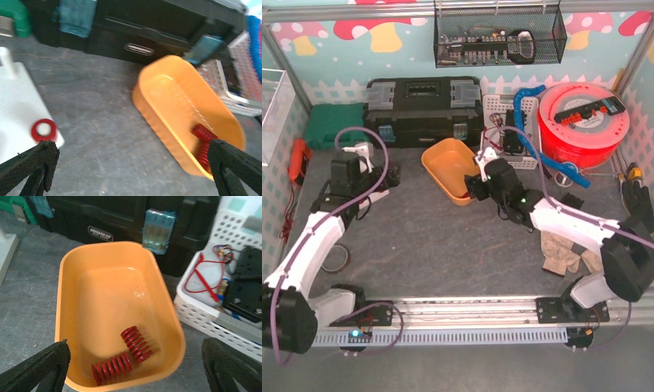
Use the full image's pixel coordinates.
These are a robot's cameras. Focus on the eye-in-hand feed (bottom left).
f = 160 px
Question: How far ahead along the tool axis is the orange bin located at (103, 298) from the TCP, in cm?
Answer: approx. 19.8 centimetres

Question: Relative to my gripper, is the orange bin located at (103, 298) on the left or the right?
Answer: left

